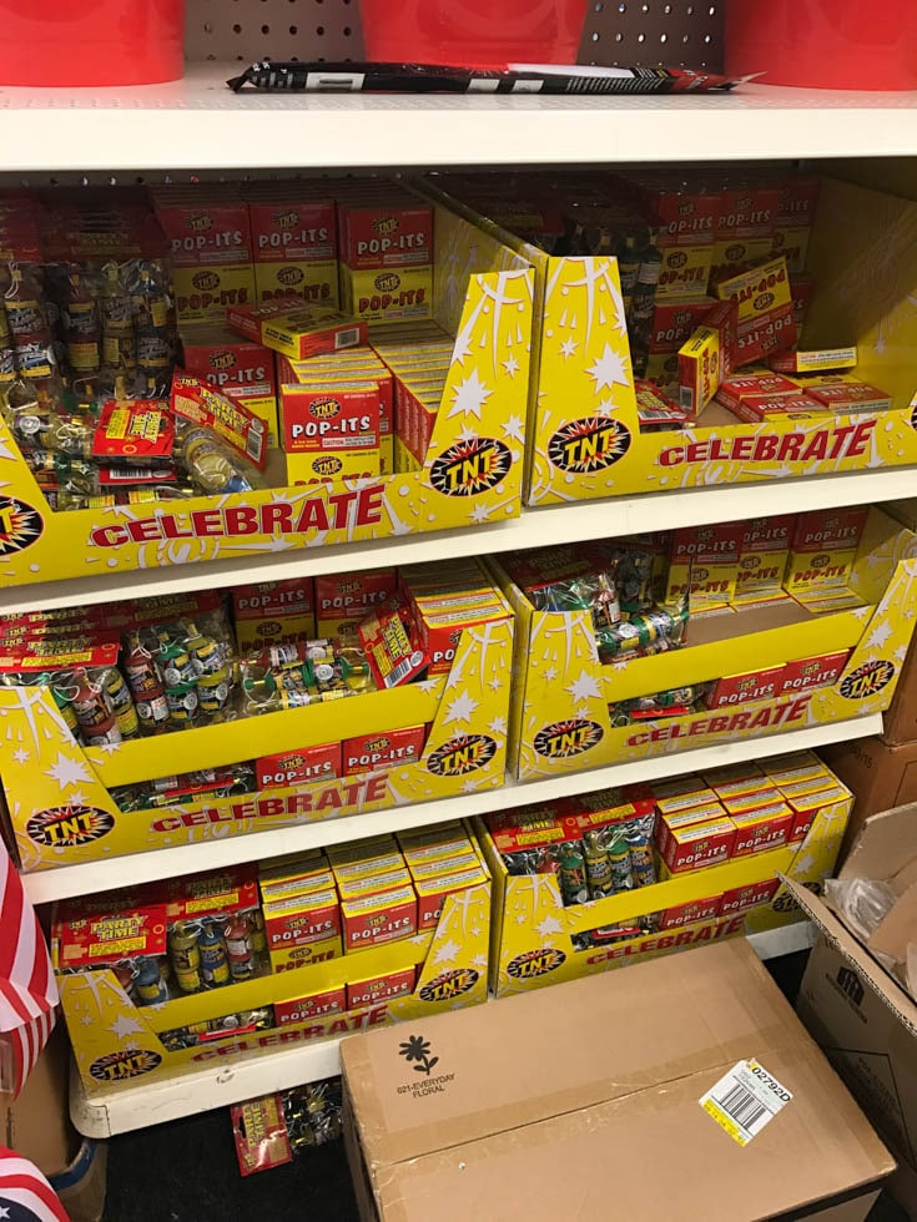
If I'm looking through this camera, how far away is the yellow packaging at (387, 293) in m? Format: JSON
=> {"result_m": 1.135}
Tell me the distance from the viewpoint to the white metal shelf at (416, 813). I need it in m. Format: JSON
=> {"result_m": 1.212}
